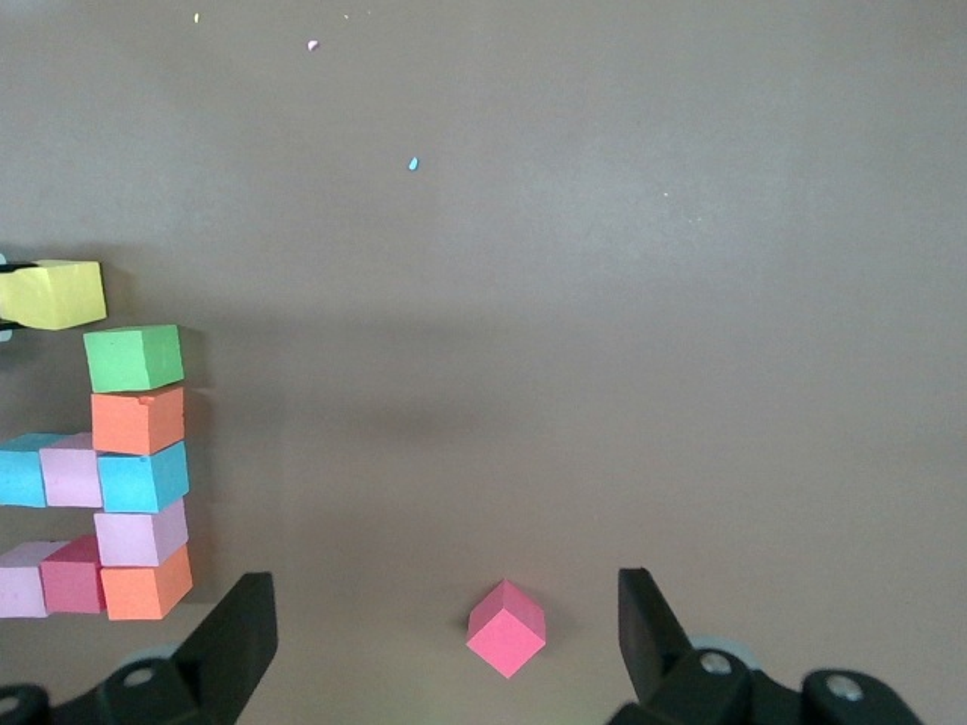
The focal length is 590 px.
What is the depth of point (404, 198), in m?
0.584
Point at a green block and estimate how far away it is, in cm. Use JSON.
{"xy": [129, 358], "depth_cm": 56.6}
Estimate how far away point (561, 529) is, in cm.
63.9
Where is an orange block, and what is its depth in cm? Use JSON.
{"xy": [139, 592], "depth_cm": 61.3}
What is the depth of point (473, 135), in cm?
56.8
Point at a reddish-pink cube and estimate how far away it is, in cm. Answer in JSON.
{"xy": [71, 570], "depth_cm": 61.8}
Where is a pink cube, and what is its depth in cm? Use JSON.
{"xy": [505, 633], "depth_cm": 60.0}
